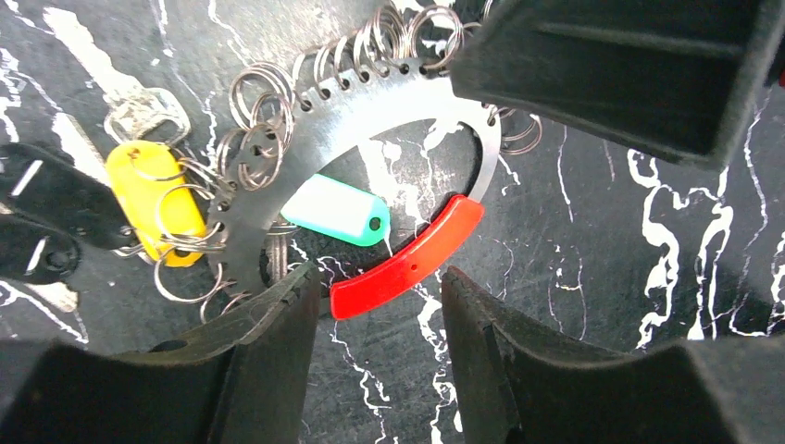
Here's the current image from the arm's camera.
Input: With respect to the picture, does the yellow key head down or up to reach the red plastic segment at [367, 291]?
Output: down
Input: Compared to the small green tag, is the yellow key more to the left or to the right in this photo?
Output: left
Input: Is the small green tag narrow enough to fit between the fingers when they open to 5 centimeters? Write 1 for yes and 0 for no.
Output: 1
